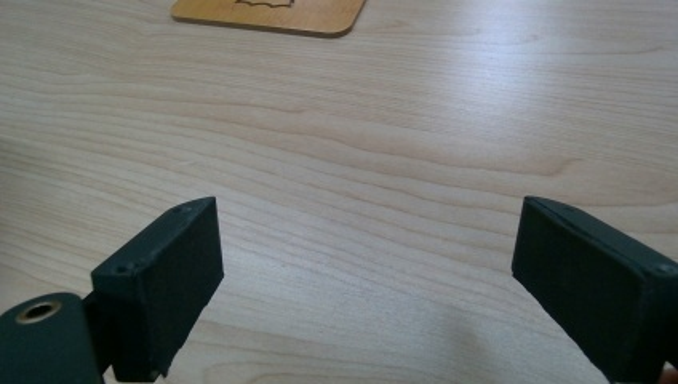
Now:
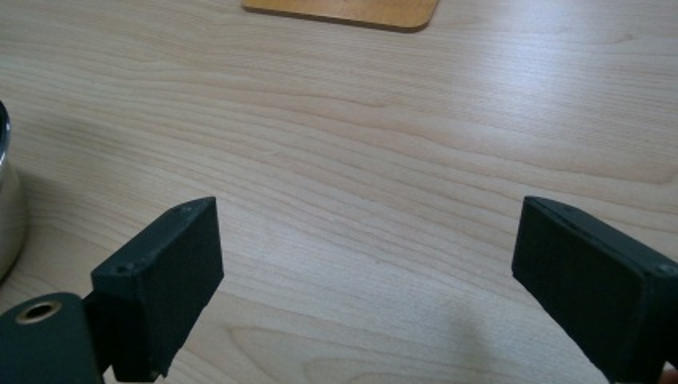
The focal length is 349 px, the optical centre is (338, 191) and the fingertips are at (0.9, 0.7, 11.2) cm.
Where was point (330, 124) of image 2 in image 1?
[248, 131]
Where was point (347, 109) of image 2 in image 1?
[266, 116]
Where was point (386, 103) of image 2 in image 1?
[305, 108]
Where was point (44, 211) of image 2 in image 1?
out of view
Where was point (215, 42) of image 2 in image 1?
[142, 53]
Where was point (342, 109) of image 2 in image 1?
[262, 116]
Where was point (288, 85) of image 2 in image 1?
[211, 94]
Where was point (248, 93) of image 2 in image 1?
[171, 104]
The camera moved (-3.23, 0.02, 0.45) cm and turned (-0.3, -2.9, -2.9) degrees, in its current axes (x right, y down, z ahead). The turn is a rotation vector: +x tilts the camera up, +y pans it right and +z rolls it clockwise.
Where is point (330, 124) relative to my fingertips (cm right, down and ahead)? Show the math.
In image 1: (248, 131)
Lens distortion: small
Without the rotation = (248, 131) rotated by (0.3, 2.9, 2.9) degrees = (270, 126)
Parallax in x = 270 − 330 = -60 px
Pixels from centre = 270 − 338 = -68 px
Depth = (focal length × move right − pixels from centre × move ahead) / parallax = (349 × (-3.23) − (-68) × 0.45) / (-60) = (-1127.27 − (-30.6)) / (-60) = -1096.67 / (-60) = 18.3 cm
Right of the camera = (x − centre x) × depth / focal length = (330 − 338) × 18.3 / 349 = -0.4 cm
Down from the camera = (y − centre y) × depth / focal length = (124 − 191) × 18.3 / 349 = -3.5 cm
From the fingertips = (right, down, depth) − fingertips = (-0.4, -3.5, 18.3) − (0.9, 0.7, 11.2) = (-1.3, -4.2, 7.1) cm
Would closing now pinch that exact spot? no
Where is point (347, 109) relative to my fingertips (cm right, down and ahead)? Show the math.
In image 1: (266, 116)
Lens distortion: small
Without the rotation = (266, 116) rotated by (0.3, 2.9, 2.9) degrees = (288, 112)
Parallax in x = 288 − 347 = -59 px
Pixels from centre = 288 − 338 = -50 px
Depth = (focal length × move right − pixels from centre × move ahead) / parallax = (349 × (-3.23) − (-50) × 0.45) / (-59) = (-1127.27 − (-22.5)) / (-59) = -1104.77 / (-59) = 18.7 cm
Right of the camera = (x − centre x) × depth / focal length = (347 − 338) × 18.7 / 349 = 0.5 cm
Down from the camera = (y − centre y) × depth / focal length = (109 − 191) × 18.7 / 349 = -4.4 cm
From the fingertips = (right, down, depth) − fingertips = (0.5, -4.4, 18.7) − (0.9, 0.7, 11.2) = (-0.4, -5.1, 7.5) cm
Would closing now pinch that exact spot? no
